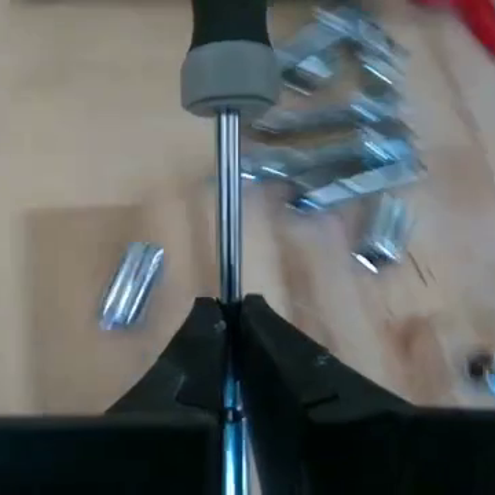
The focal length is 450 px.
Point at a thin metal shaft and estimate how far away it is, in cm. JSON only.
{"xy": [235, 475], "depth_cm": 9.5}
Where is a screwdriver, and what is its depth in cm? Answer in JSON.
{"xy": [230, 74], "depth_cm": 9.0}
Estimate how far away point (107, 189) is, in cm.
16.9
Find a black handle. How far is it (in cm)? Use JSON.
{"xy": [230, 19], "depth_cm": 9.1}
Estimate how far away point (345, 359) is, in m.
0.168
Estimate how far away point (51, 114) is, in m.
0.175
